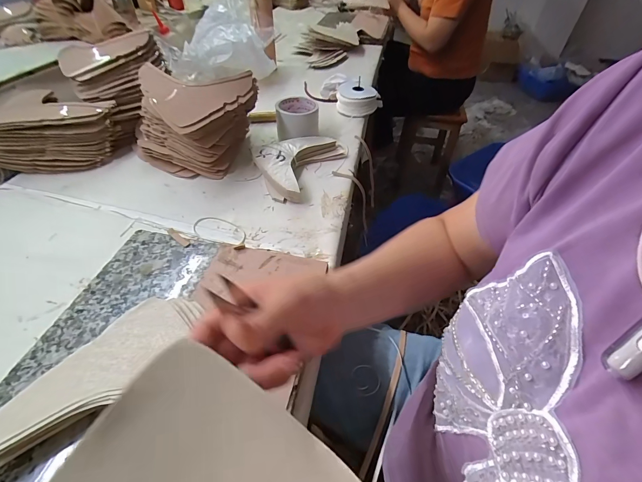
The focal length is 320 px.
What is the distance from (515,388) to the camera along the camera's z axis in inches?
7.17

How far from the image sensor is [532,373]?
0.178 meters

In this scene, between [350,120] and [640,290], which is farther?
[350,120]

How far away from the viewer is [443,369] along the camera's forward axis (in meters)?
0.240

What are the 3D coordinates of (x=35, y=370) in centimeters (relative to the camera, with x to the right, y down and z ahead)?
(-28.2, 12.8, 31.3)

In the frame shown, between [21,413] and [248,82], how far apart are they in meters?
0.549

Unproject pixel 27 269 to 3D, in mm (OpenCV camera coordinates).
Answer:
(-394, 38, 425)

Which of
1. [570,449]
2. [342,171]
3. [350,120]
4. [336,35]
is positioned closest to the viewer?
[570,449]

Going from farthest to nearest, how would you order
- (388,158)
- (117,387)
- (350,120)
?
(388,158) → (350,120) → (117,387)

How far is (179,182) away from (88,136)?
18.4 cm

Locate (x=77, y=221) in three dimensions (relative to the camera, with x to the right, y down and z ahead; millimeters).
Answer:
(-380, -30, 494)

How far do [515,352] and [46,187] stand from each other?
0.707 meters

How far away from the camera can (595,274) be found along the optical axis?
0.558 ft

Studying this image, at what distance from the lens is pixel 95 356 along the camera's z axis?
0.984ft

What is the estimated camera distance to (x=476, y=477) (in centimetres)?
18.4

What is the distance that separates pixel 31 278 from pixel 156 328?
24.2 centimetres

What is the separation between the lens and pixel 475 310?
219mm

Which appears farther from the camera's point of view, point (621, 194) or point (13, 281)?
point (13, 281)

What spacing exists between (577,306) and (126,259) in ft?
1.514

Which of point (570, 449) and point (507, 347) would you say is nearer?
point (570, 449)

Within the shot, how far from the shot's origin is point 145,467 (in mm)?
156

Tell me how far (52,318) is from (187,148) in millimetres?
329

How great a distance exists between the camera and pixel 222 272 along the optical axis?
1.298 ft
